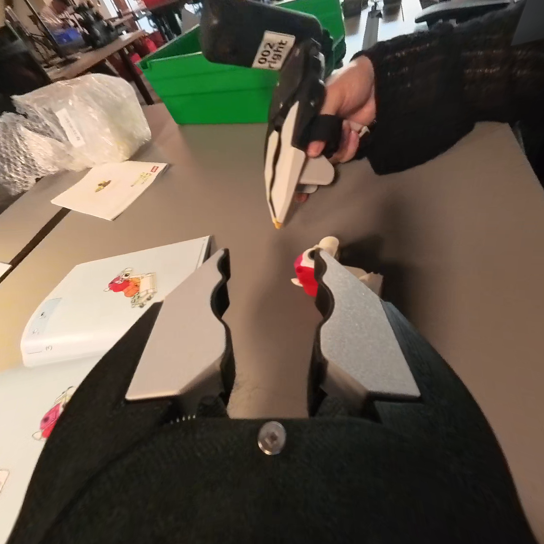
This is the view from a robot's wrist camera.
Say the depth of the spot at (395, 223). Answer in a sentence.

From the lens, the spot at (395, 223) is about 0.222 m away.

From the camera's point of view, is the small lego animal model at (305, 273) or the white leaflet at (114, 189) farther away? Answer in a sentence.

Given the white leaflet at (114, 189) and the small lego animal model at (305, 273), the farther one from the lens is the white leaflet.

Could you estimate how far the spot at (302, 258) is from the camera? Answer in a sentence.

The depth of the spot at (302, 258) is 0.194 m.

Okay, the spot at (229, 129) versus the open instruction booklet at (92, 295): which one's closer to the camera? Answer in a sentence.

Weighing the spot at (229, 129) against the open instruction booklet at (92, 295) for camera distance, the nearer is the open instruction booklet at (92, 295).

